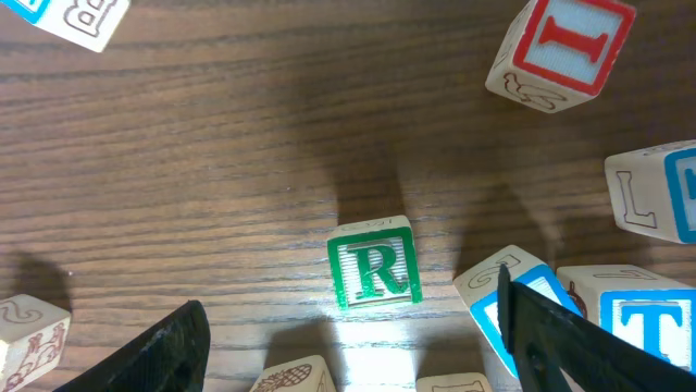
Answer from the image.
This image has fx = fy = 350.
Please tell me the depth of the spot at (x=655, y=105) as seen from the camera. Round it. Don't use digits. Five inches
Please tell me the depth of the spot at (x=533, y=266) as seen from the camera. Round it. Don't use digits. Five inches
Please tell me the depth of the spot at (x=146, y=234) as seen from the camera. Round it. Don't use digits. Six inches
Please tell me the depth of the spot at (x=594, y=198) as seen from the camera. Round it. Don't use digits. Six inches
Please tell me the depth of the spot at (x=592, y=180) as seen from the camera. Round it. Don't use digits. Six inches
Please tell me the depth of the spot at (x=196, y=65) as seen from the camera. Round it. Don't use digits. Six inches
Checking: how far is the spot at (x=661, y=38) from my camera right now? Round it. Don't use digits. Five inches
Taking depth into account, what's the distance between the spot at (x=655, y=105) and the spot at (x=196, y=65)? Round it. Don't use digits. Seven inches
